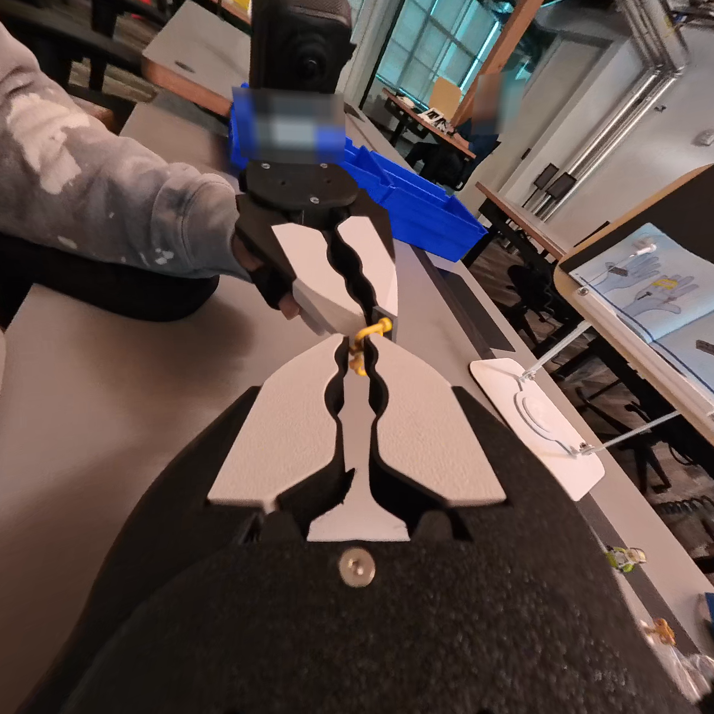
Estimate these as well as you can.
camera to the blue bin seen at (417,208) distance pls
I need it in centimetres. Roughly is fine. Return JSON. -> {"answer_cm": 65}
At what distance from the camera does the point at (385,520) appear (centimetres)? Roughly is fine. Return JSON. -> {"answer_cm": 25}
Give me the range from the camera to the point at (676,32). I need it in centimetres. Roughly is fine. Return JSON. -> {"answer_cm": 311}
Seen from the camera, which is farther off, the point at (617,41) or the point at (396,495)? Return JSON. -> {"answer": "point at (617,41)"}
